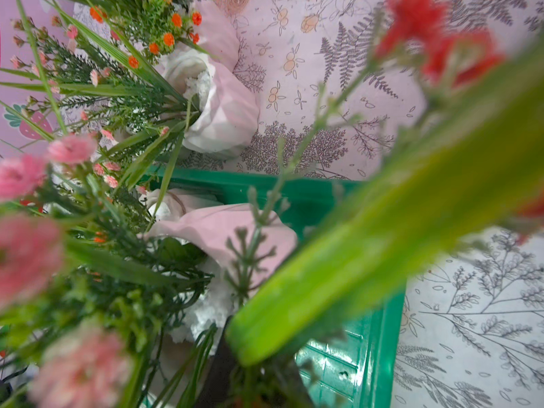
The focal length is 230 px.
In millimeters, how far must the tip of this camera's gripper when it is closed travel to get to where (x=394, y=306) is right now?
105

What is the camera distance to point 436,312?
198 mm

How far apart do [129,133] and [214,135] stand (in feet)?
0.247

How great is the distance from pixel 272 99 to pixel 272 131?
0.118 ft

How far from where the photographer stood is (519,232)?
0.587 feet

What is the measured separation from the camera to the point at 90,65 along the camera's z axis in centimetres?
21.1

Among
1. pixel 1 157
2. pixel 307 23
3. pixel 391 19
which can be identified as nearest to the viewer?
pixel 391 19

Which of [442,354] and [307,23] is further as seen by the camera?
[307,23]

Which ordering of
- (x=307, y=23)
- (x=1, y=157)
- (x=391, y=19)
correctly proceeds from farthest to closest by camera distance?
(x=1, y=157) > (x=307, y=23) > (x=391, y=19)

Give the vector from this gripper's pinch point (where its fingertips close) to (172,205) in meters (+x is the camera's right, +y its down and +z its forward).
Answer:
(-0.086, -0.048, 0.112)

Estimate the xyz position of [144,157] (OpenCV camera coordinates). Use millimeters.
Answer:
(-105, -35, 178)

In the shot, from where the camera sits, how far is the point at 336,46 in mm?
240

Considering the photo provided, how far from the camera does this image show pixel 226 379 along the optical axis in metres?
0.064

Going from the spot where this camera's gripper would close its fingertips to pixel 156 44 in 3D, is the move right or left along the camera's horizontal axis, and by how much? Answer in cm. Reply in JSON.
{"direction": "left", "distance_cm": 9.0}

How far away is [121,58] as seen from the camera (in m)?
0.183

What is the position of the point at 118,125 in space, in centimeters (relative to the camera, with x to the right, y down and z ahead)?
(-12.9, -6.1, 17.9)

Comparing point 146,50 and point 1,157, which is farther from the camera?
point 1,157

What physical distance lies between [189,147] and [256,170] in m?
0.080

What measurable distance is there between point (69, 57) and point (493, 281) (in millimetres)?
405

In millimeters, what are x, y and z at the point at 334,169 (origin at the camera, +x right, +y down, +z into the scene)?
(61, -33, 235)

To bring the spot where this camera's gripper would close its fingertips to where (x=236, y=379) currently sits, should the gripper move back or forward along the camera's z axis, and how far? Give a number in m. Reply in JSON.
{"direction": "back", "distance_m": 0.028}

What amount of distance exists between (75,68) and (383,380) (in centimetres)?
35.2

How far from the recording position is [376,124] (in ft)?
0.729

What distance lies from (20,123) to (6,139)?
0.153ft

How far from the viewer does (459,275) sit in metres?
0.194

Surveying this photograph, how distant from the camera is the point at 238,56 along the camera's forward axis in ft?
0.957
